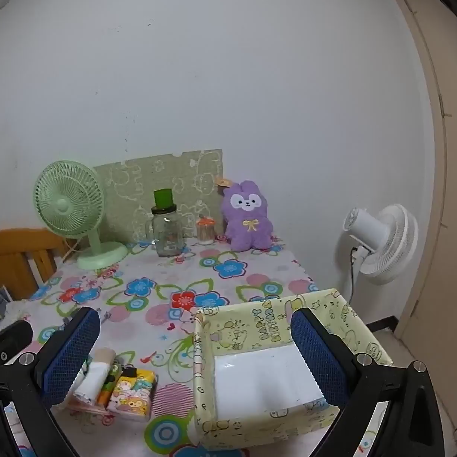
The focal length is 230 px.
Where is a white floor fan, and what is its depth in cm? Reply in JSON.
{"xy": [388, 236], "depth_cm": 54.7}
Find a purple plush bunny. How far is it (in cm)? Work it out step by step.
Pixel: (249, 228)
Edges: (226, 220), (266, 212)
Span in the image = √((266 − 226)² + (220 − 212)²) = 41 px
Real span ≈ 12.0 cm
Depth = focal length × real span ÷ span in the image = 230 × 12.0 ÷ 41 = 67.3 cm
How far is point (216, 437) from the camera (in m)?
0.132
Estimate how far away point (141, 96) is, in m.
0.607
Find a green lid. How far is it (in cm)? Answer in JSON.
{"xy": [164, 199], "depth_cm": 60.9}
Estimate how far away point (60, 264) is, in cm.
83.4
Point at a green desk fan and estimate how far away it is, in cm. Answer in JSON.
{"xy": [68, 194], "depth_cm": 50.3}
